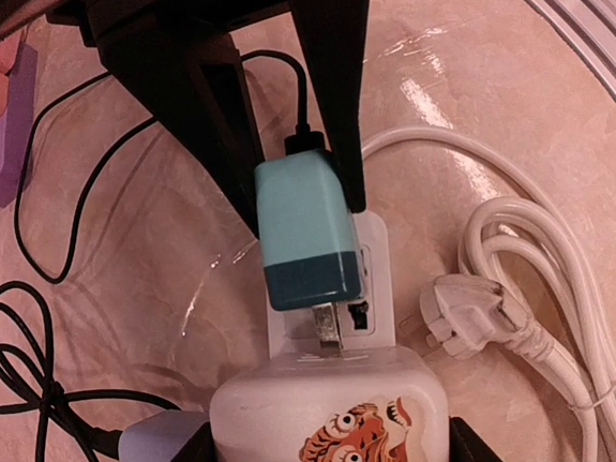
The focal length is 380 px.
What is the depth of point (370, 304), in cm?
13.8
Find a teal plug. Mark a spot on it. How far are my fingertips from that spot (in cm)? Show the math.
Where the fingertips would meet: at (332, 440), depth ≈ 9.4 cm
Teal plug: at (309, 243), depth ≈ 10.3 cm
Ahead = object depth - fingertip depth = 10.3 - 9.4 = 0.9 cm
Right of the fingertips ≈ -0.6 cm
Down from the fingertips ≈ -5.3 cm
Distance = sqrt(ahead^2 + right^2 + down^2) = sqrt(0.9^2 + (-0.6)^2 + (-5.3)^2) = 5.4 cm
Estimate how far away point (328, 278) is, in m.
0.101
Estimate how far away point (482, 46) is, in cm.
17.8
